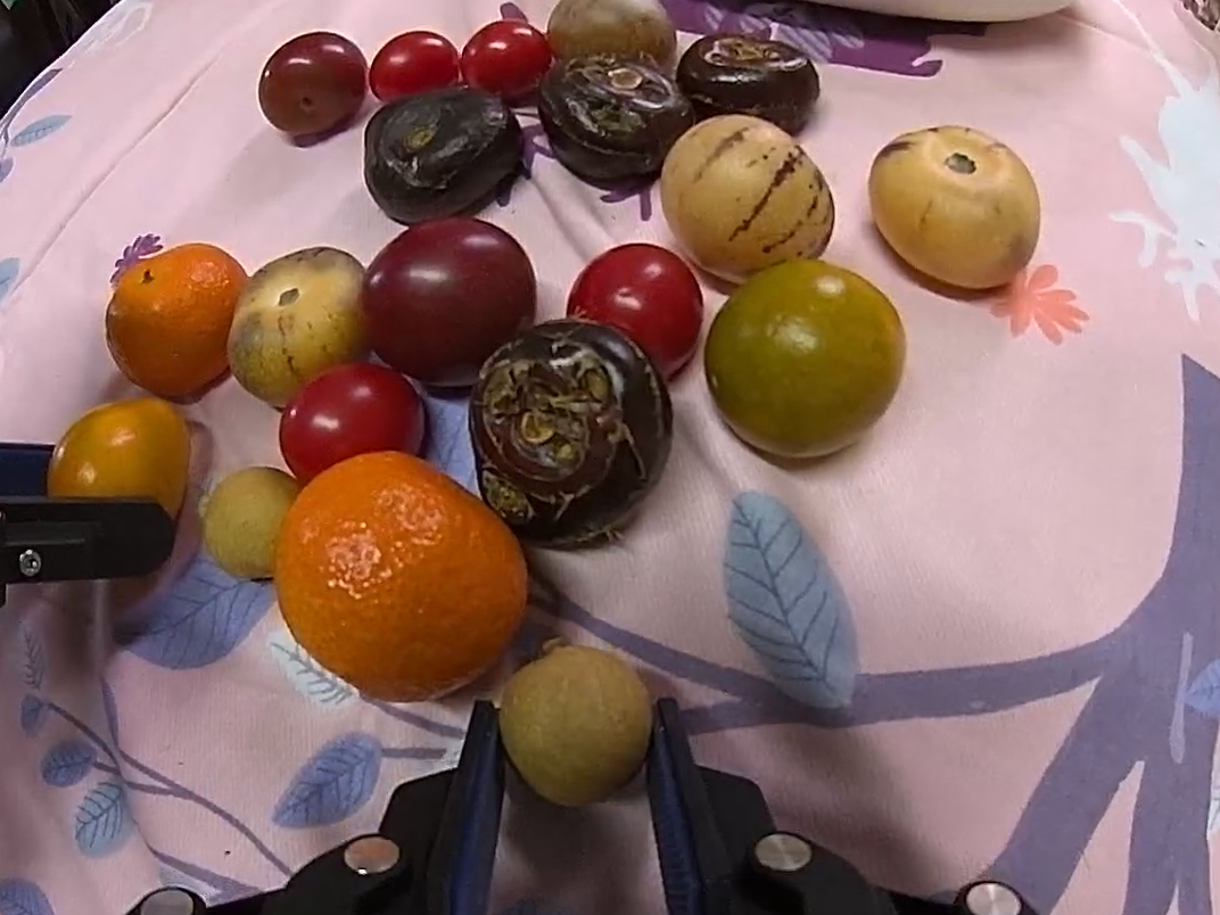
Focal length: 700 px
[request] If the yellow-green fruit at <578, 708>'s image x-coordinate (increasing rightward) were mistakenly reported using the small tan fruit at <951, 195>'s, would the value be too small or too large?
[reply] too large
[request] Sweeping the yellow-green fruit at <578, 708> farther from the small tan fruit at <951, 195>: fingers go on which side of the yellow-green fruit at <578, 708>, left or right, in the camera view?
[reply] right
